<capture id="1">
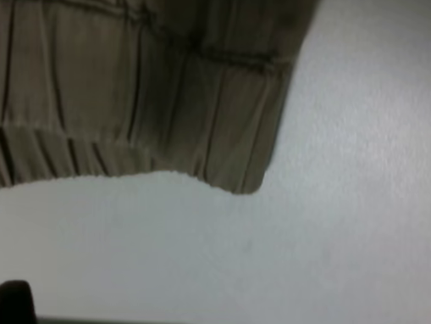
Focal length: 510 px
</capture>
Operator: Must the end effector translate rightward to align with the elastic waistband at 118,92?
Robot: no
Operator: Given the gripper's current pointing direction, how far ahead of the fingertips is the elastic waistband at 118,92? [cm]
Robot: 5.0 cm
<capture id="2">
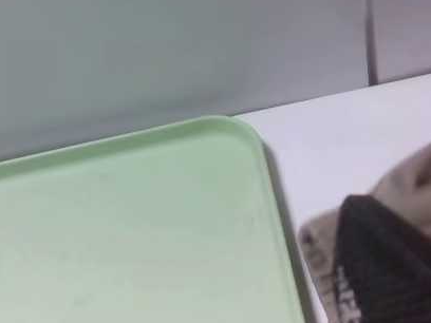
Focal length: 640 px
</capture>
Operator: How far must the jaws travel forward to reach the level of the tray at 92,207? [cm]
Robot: 22.4 cm
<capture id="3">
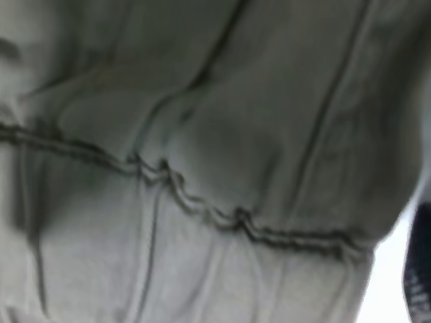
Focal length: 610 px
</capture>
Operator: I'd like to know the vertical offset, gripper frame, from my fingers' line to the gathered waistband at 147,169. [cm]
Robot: up: 1.7 cm
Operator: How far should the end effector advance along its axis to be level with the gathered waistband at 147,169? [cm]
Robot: 0.5 cm
